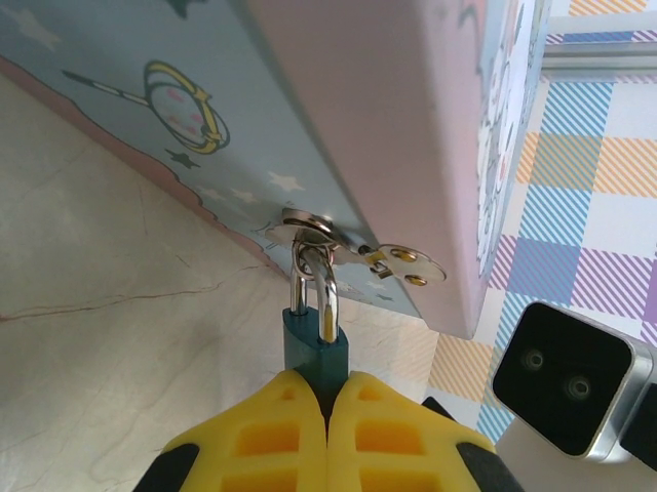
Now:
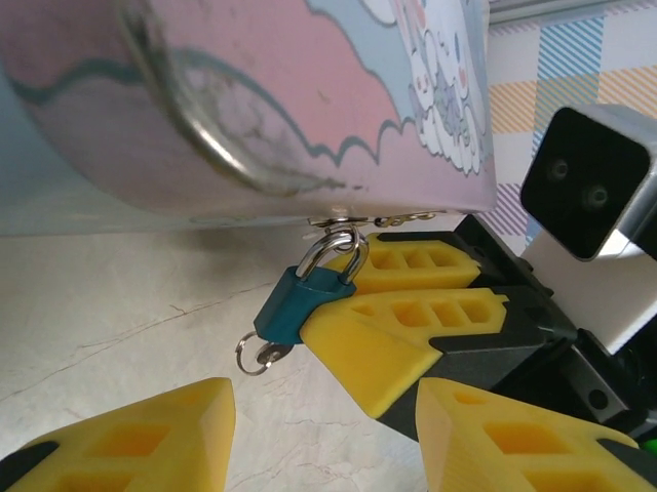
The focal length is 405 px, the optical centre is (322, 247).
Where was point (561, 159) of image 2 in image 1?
moved
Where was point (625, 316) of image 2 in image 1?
out of view
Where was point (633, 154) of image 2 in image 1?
moved
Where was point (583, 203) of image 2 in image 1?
moved
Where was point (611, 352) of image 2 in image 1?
out of view
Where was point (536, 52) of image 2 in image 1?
[543, 105]
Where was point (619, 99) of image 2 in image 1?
[619, 168]
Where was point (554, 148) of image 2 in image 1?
moved
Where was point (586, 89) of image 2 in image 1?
[588, 152]
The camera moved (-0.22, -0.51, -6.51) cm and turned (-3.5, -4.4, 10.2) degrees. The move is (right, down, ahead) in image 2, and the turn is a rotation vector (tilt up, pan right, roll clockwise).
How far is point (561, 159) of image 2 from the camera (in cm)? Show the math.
Match in image 1: it moved, so can't triangulate
Estimated depth ~ 13.6 cm
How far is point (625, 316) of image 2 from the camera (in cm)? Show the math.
Match in image 1: out of view, so can't triangulate
Estimated depth ~ 13.5 cm
